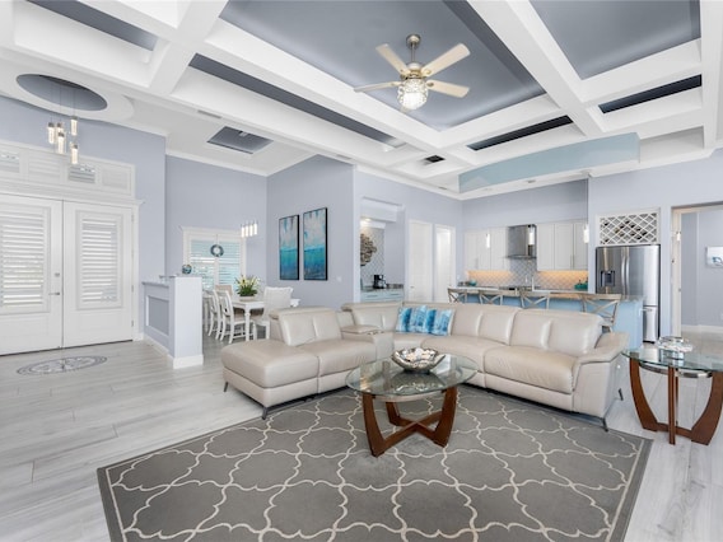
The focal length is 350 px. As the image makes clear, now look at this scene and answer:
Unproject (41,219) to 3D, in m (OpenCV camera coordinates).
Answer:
(-4.73, -0.76, 5.27)

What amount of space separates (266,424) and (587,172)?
19.7ft

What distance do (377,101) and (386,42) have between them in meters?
0.96

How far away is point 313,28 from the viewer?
3.14 meters

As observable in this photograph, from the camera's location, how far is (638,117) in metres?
4.40

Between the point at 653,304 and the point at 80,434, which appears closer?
the point at 80,434

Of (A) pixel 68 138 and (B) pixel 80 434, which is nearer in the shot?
(B) pixel 80 434

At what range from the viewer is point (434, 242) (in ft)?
25.5

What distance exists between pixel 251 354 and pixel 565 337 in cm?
306

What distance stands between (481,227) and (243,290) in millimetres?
5557

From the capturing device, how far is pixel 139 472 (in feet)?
7.18

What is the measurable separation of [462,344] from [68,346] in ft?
19.1

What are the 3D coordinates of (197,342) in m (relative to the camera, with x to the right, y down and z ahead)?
(-2.12, 0.94, 4.61)

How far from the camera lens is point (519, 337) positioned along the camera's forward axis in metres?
3.77

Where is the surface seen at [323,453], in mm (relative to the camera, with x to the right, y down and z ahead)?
(-254, 1240, 2399)

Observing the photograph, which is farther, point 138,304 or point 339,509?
point 138,304

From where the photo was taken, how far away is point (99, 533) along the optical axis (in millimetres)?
1698

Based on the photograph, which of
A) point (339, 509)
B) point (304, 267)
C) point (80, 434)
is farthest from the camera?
point (304, 267)

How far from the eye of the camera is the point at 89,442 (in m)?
2.58

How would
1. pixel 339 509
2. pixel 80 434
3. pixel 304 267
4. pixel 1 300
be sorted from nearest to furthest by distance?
1. pixel 339 509
2. pixel 80 434
3. pixel 1 300
4. pixel 304 267

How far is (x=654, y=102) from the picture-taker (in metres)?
4.26

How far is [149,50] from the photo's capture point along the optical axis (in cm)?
361

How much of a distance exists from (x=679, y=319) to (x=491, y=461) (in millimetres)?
6075
